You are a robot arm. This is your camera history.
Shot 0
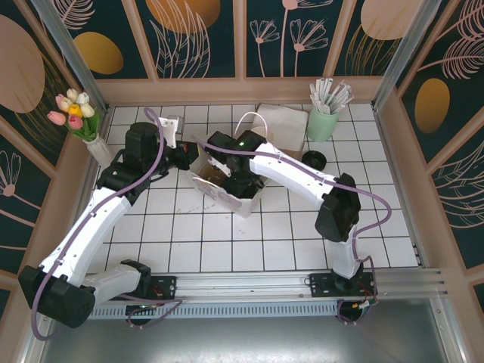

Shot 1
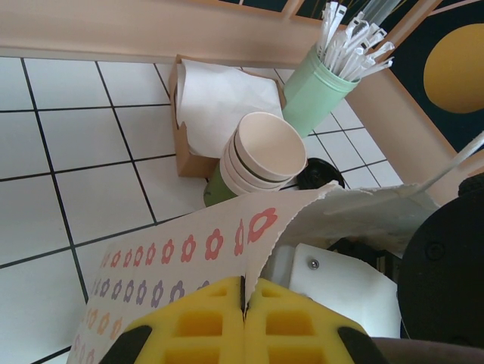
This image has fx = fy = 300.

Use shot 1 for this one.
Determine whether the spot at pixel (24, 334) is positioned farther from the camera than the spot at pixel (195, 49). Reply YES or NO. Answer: NO.
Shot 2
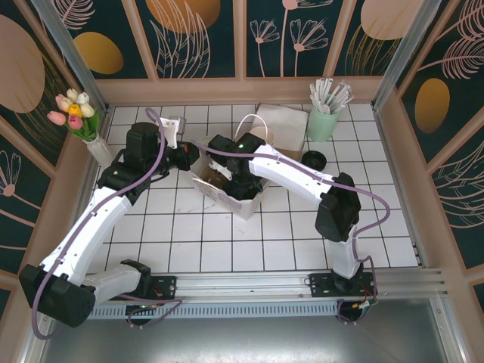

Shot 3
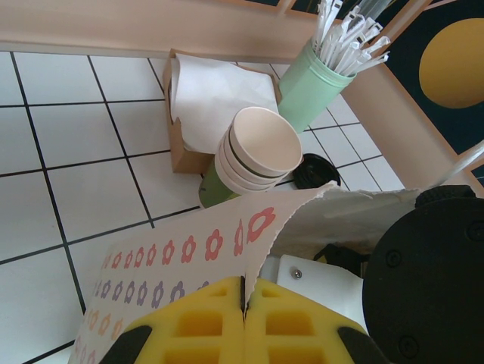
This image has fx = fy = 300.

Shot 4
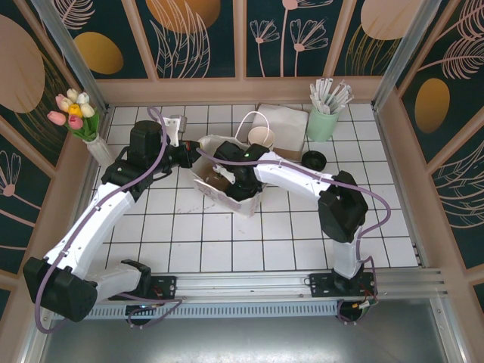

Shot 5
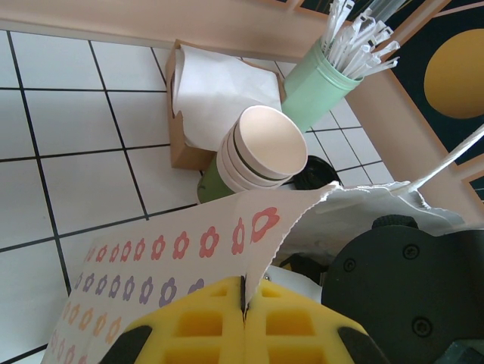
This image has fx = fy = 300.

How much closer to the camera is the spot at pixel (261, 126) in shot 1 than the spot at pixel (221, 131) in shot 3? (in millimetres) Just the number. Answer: 119
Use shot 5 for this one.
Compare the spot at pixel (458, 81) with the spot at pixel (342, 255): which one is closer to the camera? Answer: spot at pixel (342, 255)
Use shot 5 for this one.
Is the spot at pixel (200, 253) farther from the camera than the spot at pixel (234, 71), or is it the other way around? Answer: spot at pixel (234, 71)
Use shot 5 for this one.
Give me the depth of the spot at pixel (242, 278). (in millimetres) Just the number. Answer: 95
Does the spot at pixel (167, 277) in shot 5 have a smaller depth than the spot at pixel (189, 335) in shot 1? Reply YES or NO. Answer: NO.
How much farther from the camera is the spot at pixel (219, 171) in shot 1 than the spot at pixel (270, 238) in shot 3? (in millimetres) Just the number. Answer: 275
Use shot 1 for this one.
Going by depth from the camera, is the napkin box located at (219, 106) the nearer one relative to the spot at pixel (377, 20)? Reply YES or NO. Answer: YES.
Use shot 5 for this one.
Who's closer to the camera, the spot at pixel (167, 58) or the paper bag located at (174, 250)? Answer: paper bag located at (174, 250)
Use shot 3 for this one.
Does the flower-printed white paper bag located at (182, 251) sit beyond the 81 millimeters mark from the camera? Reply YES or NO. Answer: YES.
